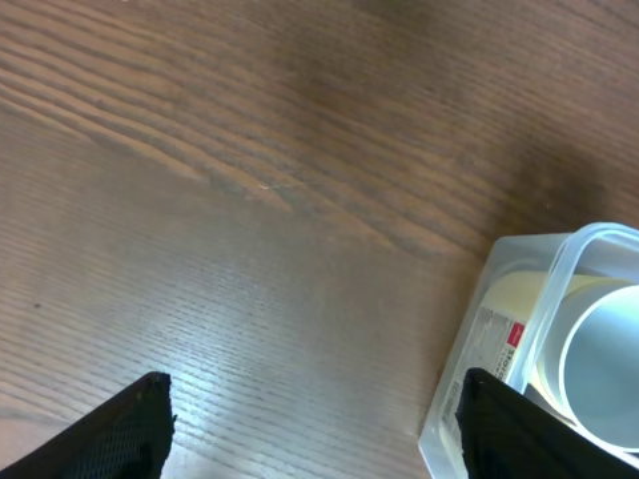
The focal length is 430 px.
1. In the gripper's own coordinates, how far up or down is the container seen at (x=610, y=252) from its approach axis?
2.7 centimetres down.
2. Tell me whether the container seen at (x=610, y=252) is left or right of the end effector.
Right.
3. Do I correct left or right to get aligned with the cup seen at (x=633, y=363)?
Right.
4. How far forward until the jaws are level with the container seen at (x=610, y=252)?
Roughly 12.0 centimetres.
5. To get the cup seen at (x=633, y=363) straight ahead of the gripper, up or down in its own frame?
Down.
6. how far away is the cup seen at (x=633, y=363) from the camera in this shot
Roughly 22.9 centimetres.
